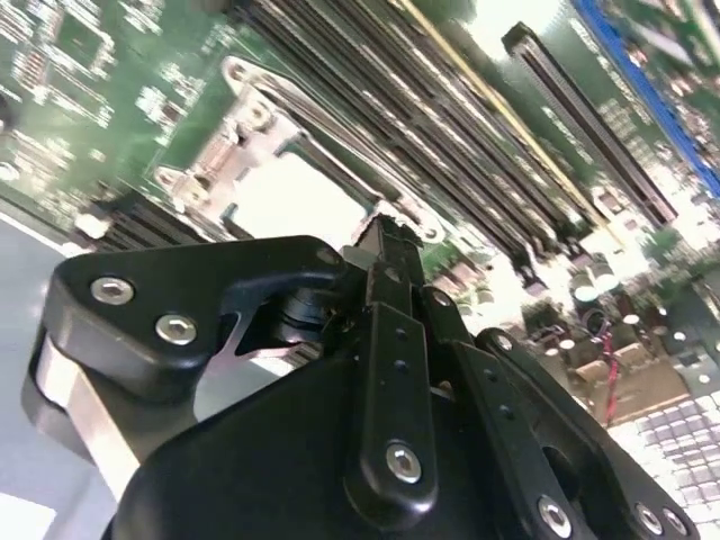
Question: What depth does the camera see the surface at <532, 335> at?
Answer: around 206 millimetres

Question: quick q: the surface at <529, 302> under 90 millimetres from the cam?
Answer: no

Question: How far into the scene is the surface at <150, 91>, counting from the camera?
Answer: around 156 millimetres

Question: the surface at <491, 512> further than 110 millimetres from cam
Answer: no

Question: How far is it from the surface at <196, 17> over to the surface at <491, 512>?
Answer: around 154 millimetres

Question: what is distance of the surface at <196, 17> to the camera
Answer: around 139 millimetres

Question: Depth estimate for the surface at <33, 198>, please.
Answer: around 192 millimetres

